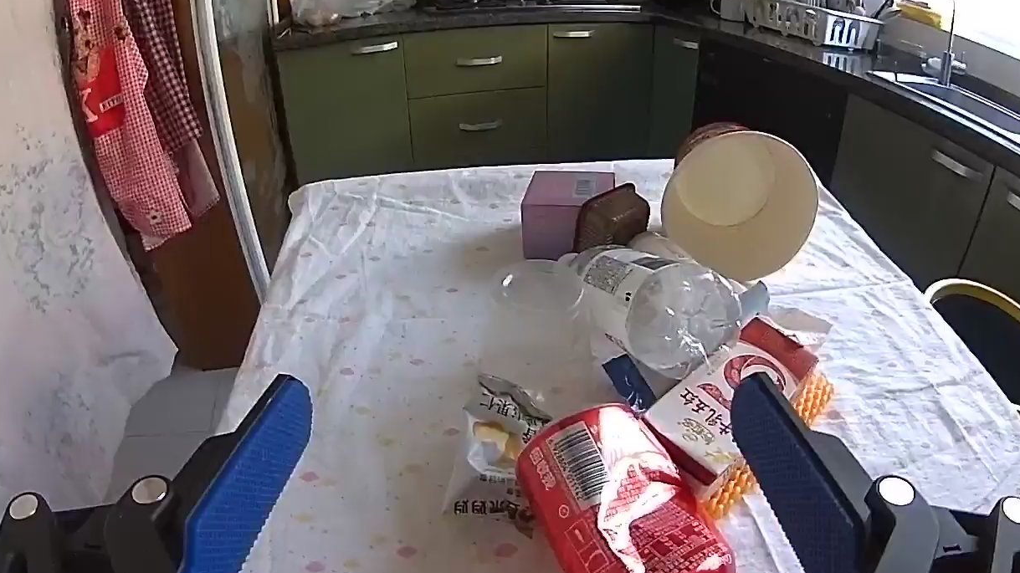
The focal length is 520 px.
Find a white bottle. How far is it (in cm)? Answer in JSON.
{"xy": [668, 314], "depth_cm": 25.4}
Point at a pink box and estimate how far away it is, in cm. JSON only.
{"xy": [552, 200], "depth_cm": 42.8}
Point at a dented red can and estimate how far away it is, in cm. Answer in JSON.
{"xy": [636, 547], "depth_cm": 16.8}
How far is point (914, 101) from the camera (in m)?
0.749
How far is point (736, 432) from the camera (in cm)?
10.1
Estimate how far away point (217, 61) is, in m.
0.860
